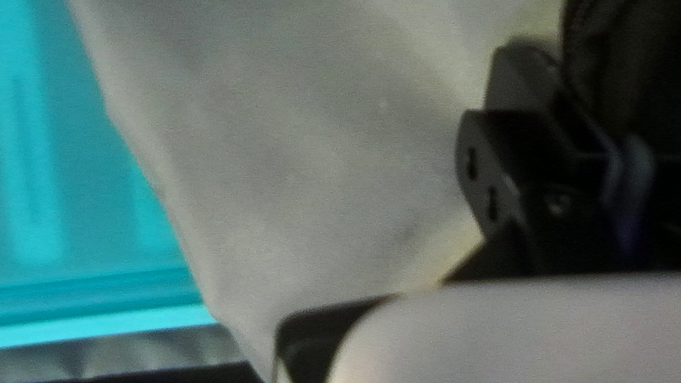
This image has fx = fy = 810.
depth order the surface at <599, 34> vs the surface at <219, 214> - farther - The surface at <219, 214>.
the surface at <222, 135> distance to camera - 19cm.
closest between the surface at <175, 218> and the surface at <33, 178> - The surface at <175, 218>.
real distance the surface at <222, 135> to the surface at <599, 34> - 9cm.
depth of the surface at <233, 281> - 19cm.
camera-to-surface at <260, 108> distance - 19cm.
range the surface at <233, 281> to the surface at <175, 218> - 2cm.
